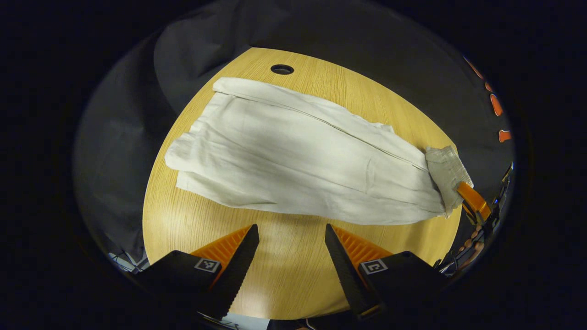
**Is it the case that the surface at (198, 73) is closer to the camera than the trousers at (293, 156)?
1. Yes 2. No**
2

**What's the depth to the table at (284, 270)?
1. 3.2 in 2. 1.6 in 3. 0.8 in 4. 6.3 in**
4

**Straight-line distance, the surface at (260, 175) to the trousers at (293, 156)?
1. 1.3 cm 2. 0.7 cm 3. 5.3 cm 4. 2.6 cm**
3

